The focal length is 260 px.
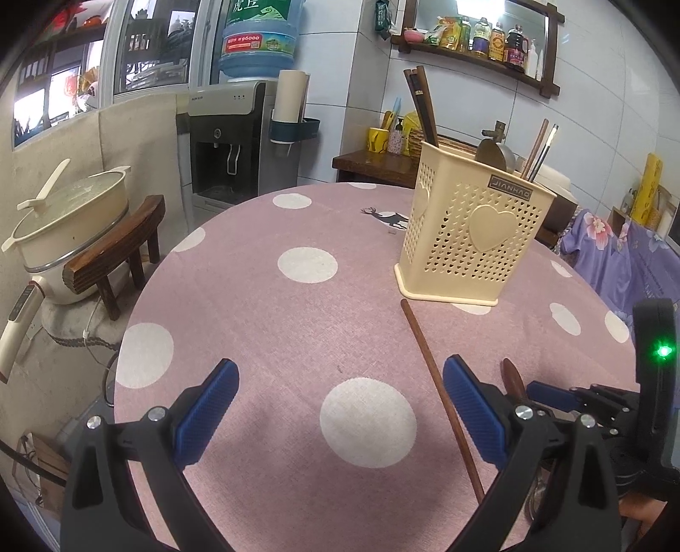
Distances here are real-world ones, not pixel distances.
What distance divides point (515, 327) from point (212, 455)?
325 millimetres

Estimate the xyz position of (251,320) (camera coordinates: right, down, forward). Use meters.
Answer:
(-0.080, 0.031, 0.223)

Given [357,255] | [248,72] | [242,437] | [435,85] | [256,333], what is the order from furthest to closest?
1. [435,85]
2. [248,72]
3. [357,255]
4. [256,333]
5. [242,437]

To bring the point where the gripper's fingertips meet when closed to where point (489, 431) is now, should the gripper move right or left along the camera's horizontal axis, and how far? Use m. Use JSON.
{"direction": "right", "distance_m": 0.049}

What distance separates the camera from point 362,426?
16.1cm

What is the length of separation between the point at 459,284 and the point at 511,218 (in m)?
0.093

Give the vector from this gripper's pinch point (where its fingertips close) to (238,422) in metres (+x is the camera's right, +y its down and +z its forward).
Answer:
(-0.069, 0.058, 0.019)

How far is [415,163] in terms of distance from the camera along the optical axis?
2.896 feet

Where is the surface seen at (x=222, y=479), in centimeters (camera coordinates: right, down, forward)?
(-7.3, 12.0, 11.6)

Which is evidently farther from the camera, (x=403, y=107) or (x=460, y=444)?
(x=403, y=107)

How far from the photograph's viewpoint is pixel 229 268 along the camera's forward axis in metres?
0.277

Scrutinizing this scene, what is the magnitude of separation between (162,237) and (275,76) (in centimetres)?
70.8

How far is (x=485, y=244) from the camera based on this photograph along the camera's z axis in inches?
8.99

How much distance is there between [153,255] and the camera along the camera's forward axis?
0.418 m

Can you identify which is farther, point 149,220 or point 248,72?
point 248,72

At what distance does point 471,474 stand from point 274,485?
0.434ft

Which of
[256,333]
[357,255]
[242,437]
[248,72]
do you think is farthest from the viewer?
[248,72]

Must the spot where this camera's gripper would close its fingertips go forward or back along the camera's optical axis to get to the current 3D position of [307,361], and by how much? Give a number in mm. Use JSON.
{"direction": "forward", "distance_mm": 68}

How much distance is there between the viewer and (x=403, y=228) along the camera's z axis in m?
0.412

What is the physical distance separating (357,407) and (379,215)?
34.5cm

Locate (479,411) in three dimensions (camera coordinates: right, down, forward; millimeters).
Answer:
(49, 45, 75)

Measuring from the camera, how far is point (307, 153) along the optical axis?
2.938 ft

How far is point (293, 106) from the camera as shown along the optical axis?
0.608m

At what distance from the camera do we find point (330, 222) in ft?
1.284

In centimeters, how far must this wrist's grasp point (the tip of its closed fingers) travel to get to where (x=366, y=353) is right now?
8.7

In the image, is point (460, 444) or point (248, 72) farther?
point (248, 72)

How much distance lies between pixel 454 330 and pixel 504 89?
1.189 meters
